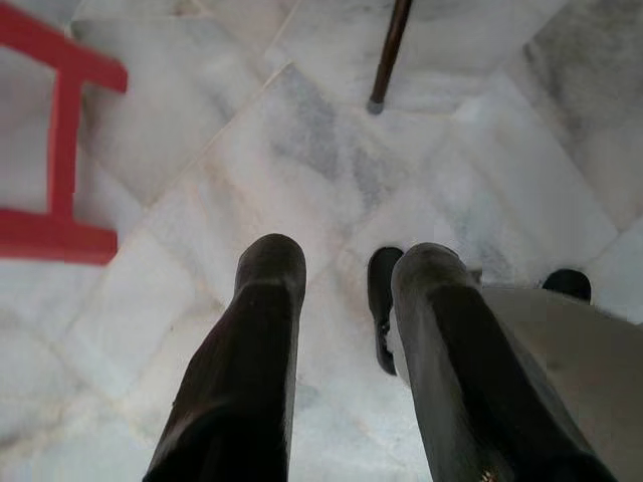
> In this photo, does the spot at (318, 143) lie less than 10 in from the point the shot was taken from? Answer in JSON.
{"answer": false}
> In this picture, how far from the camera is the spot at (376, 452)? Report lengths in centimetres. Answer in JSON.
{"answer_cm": 63.6}
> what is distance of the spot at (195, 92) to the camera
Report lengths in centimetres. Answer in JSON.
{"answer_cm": 66.1}
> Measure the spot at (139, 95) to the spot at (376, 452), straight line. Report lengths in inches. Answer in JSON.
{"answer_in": 27.3}
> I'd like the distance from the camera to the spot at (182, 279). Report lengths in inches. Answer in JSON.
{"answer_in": 26.3}
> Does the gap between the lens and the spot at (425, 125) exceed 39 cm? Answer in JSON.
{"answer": true}
